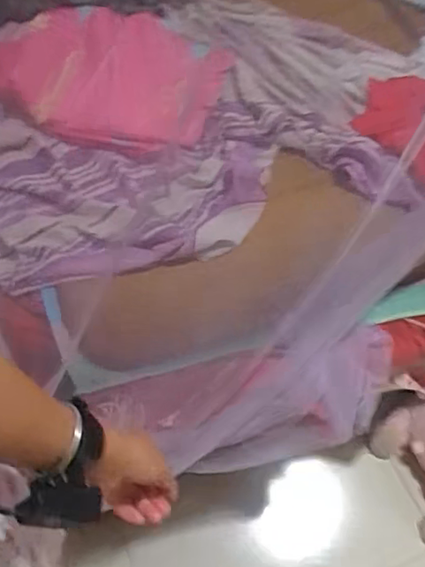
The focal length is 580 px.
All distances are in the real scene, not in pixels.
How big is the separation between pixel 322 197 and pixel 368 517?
0.706 metres

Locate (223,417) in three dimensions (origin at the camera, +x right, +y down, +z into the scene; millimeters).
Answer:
(16, 187, 824)

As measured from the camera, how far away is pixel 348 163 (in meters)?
1.007

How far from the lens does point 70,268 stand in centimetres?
88.0

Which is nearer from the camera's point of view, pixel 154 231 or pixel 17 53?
pixel 154 231

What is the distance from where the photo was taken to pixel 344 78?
117.2cm

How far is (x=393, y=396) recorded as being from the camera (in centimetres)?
126.4

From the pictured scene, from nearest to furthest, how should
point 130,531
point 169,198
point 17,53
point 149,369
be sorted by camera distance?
point 149,369, point 169,198, point 17,53, point 130,531

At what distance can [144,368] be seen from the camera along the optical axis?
83.1 centimetres

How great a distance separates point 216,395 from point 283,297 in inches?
7.03

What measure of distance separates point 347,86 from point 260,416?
2.287ft

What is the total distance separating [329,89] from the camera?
1.139 m

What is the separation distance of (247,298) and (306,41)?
2.044ft

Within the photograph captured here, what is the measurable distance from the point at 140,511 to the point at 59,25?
0.938 metres

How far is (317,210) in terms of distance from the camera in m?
0.963

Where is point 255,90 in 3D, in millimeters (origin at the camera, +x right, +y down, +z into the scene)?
(86, -385, 1144)

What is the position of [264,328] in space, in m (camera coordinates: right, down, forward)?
(0.077, 0.066, 0.869)

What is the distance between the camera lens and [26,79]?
3.628ft

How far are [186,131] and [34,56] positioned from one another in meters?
0.347

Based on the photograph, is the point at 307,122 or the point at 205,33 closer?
the point at 307,122

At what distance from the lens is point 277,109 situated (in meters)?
1.105

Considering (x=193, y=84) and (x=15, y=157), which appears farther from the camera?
(x=193, y=84)

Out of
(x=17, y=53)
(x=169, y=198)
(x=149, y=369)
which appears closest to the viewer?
(x=149, y=369)
